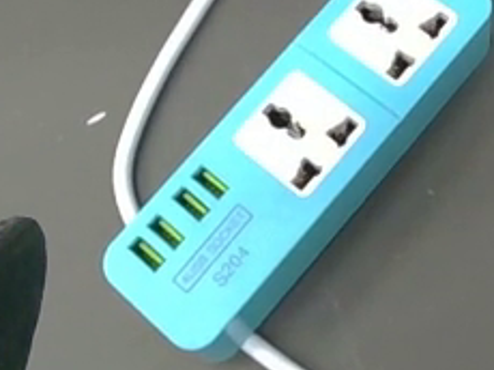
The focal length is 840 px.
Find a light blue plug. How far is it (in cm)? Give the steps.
Location: (254, 205)
Opposite edges: (246, 93), (363, 198)
Span in pixels = √((363 − 246)² + (198 − 93)²) = 157 px
Real span ≈ 5.4 cm
Depth = focal length × real span / span in pixels = 840 × 5.4 / 157 = 28.9 cm
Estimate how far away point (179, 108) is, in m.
0.33
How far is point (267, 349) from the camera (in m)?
0.29
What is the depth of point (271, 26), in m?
0.34
